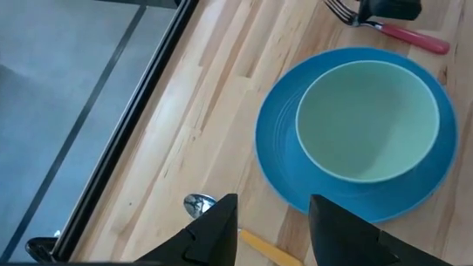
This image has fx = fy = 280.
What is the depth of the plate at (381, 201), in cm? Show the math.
Real size ≈ 24.8 cm
Opposite edges: (258, 120), (456, 146)
Size in pixels = √((456 − 258)² + (146 − 120)²) = 200 px
Distance = focal length × real size ÷ size in pixels = 280 × 24.8 ÷ 200 = 34.7 cm
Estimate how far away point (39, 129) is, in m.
2.038
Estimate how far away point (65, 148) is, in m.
1.891
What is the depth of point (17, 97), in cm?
223.8
